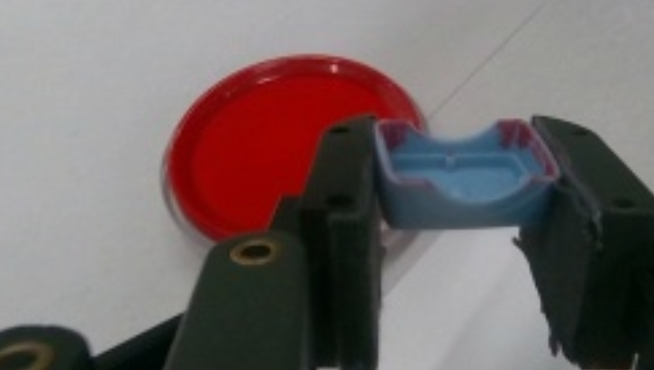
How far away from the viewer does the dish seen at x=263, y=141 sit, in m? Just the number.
0.182
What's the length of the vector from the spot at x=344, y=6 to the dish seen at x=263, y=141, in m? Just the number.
0.085
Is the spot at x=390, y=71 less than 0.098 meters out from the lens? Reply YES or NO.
NO
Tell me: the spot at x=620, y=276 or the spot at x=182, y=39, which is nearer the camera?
spot at x=620, y=276
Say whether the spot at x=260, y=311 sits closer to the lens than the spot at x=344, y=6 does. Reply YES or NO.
YES
